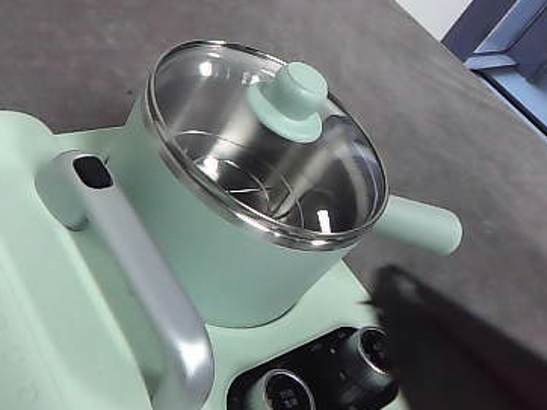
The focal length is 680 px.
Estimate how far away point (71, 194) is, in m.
0.34
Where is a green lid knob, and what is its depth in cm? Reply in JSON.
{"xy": [286, 102], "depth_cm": 37.4}
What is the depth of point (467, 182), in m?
0.76
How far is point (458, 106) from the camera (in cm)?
88.9
